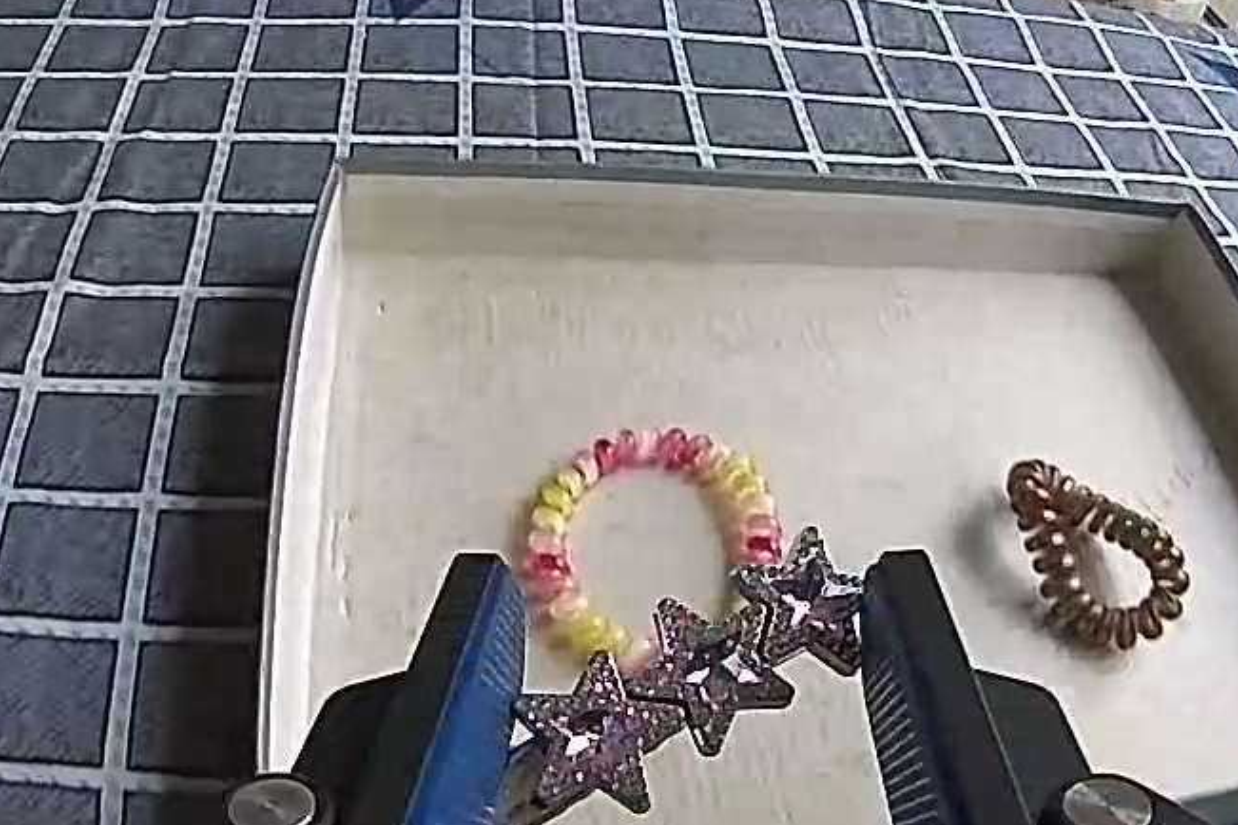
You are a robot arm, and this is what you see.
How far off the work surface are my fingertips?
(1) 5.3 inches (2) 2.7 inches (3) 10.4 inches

1

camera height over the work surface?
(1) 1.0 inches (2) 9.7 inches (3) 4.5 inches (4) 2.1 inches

2

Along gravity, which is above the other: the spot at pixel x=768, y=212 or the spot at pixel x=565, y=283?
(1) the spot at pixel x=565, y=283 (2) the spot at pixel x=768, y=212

2

